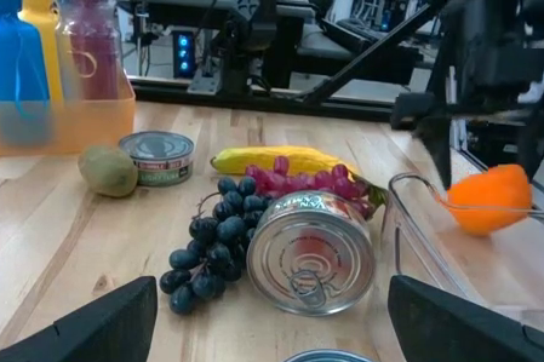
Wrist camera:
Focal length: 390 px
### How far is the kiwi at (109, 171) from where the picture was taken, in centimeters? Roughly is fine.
39cm

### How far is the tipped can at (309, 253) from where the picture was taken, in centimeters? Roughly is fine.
25cm

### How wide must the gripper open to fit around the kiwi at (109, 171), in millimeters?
56mm

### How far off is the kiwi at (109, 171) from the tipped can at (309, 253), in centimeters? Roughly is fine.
23cm

